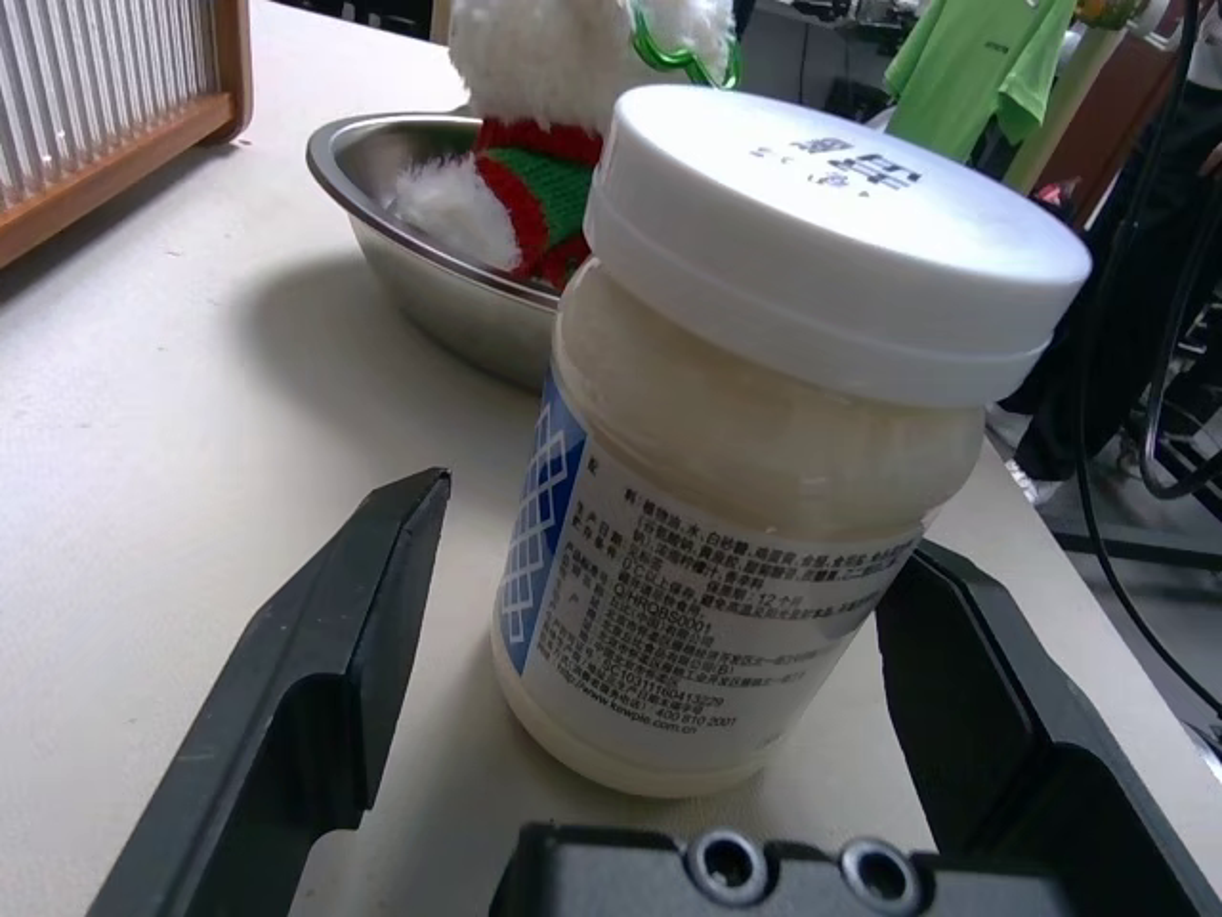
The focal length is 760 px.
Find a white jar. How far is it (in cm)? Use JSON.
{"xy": [804, 300], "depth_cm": 6.9}
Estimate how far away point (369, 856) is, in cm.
10.7
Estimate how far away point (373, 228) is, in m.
0.185
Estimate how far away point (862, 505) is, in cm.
8.4
